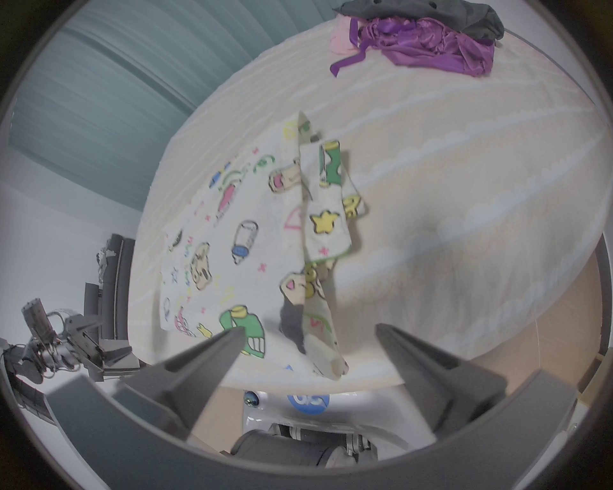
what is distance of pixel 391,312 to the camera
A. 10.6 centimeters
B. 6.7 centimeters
A
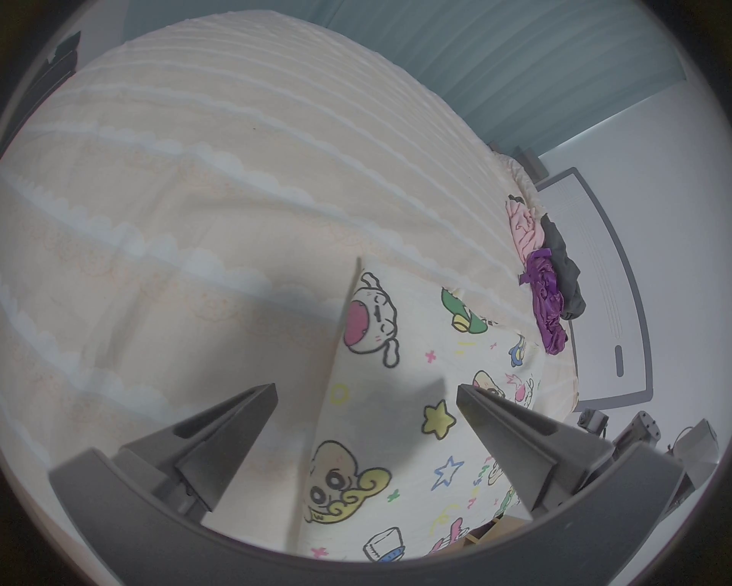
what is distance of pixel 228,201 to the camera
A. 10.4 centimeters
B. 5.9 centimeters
A
